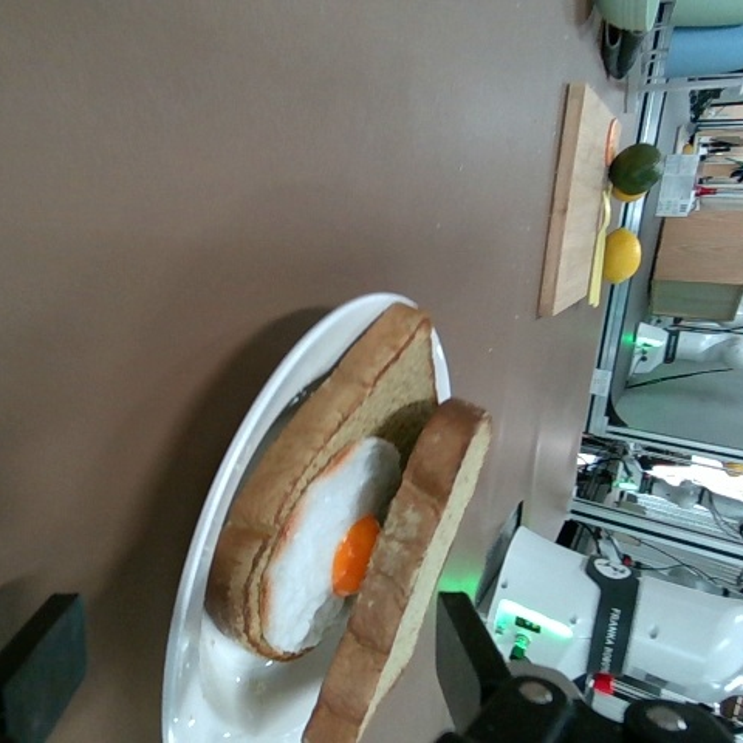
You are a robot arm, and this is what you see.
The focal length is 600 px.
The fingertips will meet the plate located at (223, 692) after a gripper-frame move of 1.9 cm left, 6.5 cm down and 6.1 cm forward.
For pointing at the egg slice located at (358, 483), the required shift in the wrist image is up.
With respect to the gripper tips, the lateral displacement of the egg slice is 3.3 cm right.
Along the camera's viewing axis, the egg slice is 23.3 cm out.
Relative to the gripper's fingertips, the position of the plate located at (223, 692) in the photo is lower.
